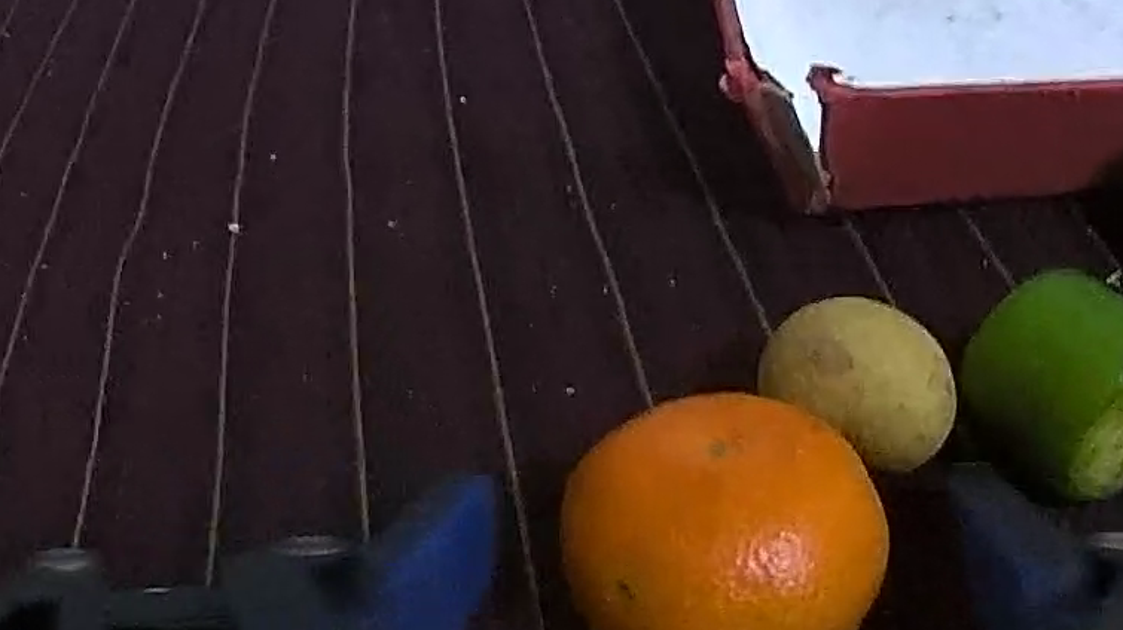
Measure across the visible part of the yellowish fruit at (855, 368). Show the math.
Physical span: about 3.0 cm
Endpoints: (785, 321), (949, 431)
Apparent span = sqrt((949 - 785)^2 + (431 - 321)^2) = 197 px
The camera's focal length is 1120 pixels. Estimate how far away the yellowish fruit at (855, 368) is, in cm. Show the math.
Distance from the camera = focal length * physical span / apparent span = 1120 * 3.0 / 197 = 17.1 cm
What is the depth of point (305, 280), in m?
0.208
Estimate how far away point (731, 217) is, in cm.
22.4
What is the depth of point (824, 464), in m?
0.137
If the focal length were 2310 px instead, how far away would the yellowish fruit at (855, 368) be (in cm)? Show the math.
Distance from the camera = focal length * physical span / apparent span = 2310 * 3.0 / 197 = 35.2 cm
